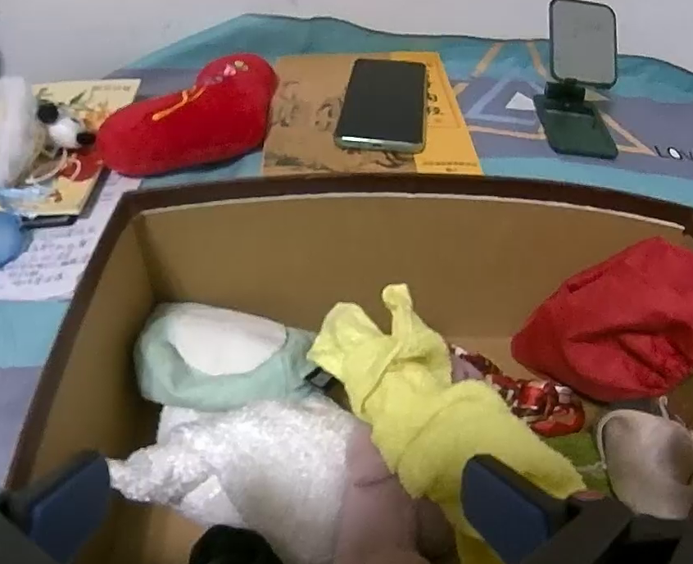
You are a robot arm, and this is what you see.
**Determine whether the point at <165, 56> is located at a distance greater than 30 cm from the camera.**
Yep

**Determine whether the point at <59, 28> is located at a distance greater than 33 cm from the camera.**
Yep

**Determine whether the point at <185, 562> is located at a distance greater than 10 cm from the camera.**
Yep

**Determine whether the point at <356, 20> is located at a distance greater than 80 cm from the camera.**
Nope

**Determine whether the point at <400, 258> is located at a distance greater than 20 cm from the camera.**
Yep

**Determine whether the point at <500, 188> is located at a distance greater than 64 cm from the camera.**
Nope

